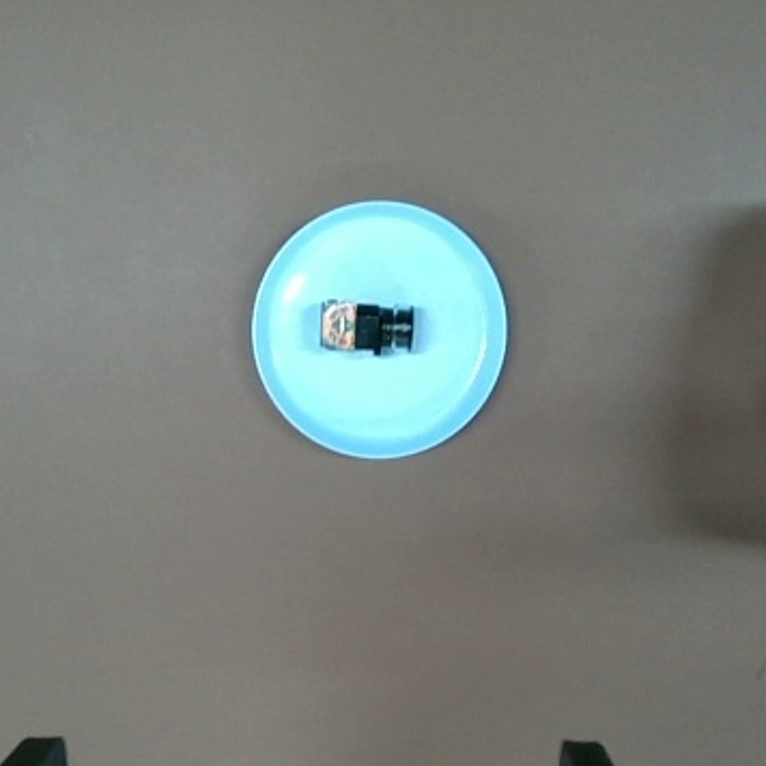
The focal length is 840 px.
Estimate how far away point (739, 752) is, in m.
0.687
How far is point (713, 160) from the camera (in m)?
0.604
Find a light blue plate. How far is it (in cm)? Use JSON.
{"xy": [375, 252], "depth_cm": 60.7}
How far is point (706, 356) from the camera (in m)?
0.629
